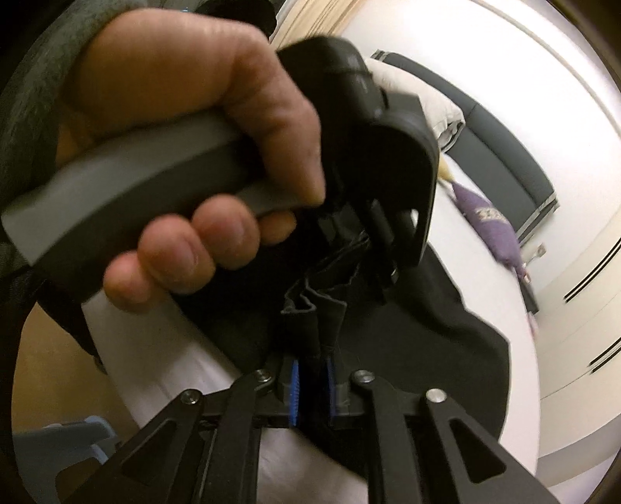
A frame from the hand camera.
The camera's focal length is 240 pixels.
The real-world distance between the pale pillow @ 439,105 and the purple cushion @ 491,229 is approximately 94.8 cm.
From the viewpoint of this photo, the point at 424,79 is 134.6 cm away.
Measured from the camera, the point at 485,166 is 135.1 cm away.
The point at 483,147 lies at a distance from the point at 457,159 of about 28.1 cm.
